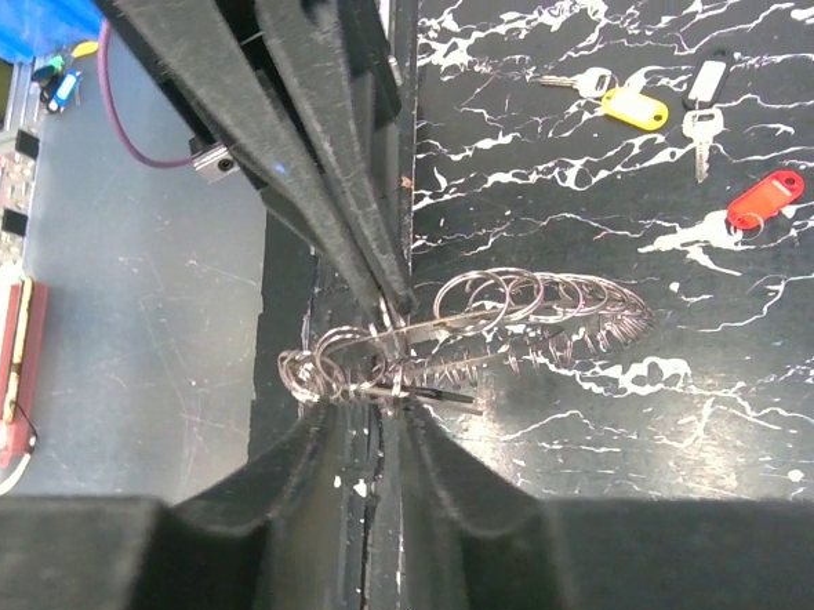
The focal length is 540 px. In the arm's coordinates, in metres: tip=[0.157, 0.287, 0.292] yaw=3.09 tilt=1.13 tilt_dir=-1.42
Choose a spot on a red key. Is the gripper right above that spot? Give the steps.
Red key: pixel (781, 187)
Spot straight below the gripper: (520, 440)
Offset right in the picture ≈ 0.180 m
Offset up in the picture ≈ 0.160 m
Picture right, in the arm's axes = (cos(yaw), sin(yaw)) = (cos(3.09), sin(3.09)) = (-0.999, 0.052)
Picture up, in the arm's axes = (-sin(yaw), cos(yaw)) = (-0.052, -0.999)
Move = offset right * picture right + offset up * picture up = 0.180 * (-0.999, 0.052) + 0.160 * (-0.052, -0.999) = (-0.188, -0.150) m
Goal = tip + move = (0.157, 0.287) + (-0.188, -0.150) = (-0.031, 0.137) m
Distance to move = sqrt((-0.188)^2 + (-0.150)^2) = 0.241 m
Lined up (within 0.02 m)? 0.241 >= 0.02, so no
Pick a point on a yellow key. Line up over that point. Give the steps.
Yellow key: pixel (625, 104)
Spot straight below the gripper: (520, 440)
Offset right in the picture ≈ 0.094 m
Offset up in the picture ≈ 0.245 m
Picture right, in the arm's axes = (cos(yaw), sin(yaw)) = (cos(3.09), sin(3.09)) = (-0.999, 0.052)
Picture up, in the arm's axes = (-sin(yaw), cos(yaw)) = (-0.052, -0.999)
Move = offset right * picture right + offset up * picture up = 0.094 * (-0.999, 0.052) + 0.245 * (-0.052, -0.999) = (-0.107, -0.240) m
Goal = tip + move = (0.157, 0.287) + (-0.107, -0.240) = (0.050, 0.047) m
Distance to move = sqrt((-0.107)^2 + (-0.240)^2) = 0.263 m
Lined up before the move (within 0.02 m)? 0.263 >= 0.02, so no
